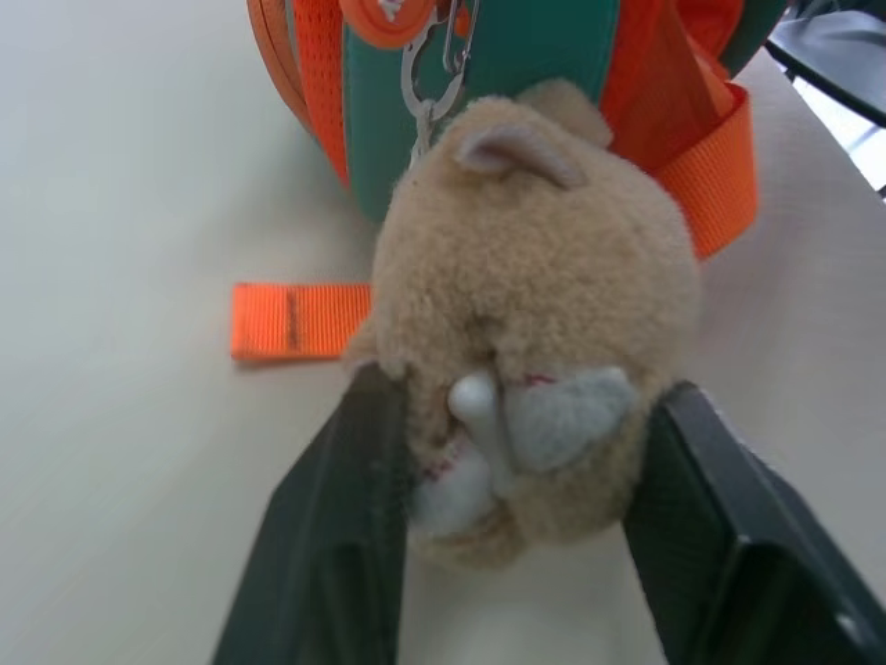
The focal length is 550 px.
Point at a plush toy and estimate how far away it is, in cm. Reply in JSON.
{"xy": [536, 290], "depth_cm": 7.5}
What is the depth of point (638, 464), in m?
0.078
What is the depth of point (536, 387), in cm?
7.5
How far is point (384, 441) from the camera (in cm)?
7.2
